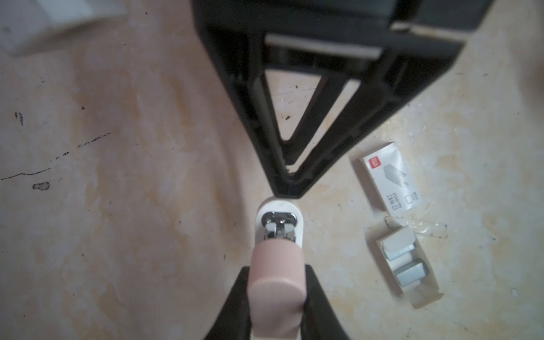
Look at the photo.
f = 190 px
- After trading the spots of the white sleeve at pixel (391, 179) and the pink stapler at pixel (276, 273), which way would the white sleeve at pixel (391, 179) have moved in the picture, left or right?
- left
- After turning the image a quarter turn clockwise, would the pink stapler at pixel (276, 273) sit below or above the staples at pixel (399, 244)?
- above
- A list sorted from nearest to farthest from the camera puts the white sleeve at pixel (391, 179) before the pink stapler at pixel (276, 273). Is that order wrong or correct?
- wrong
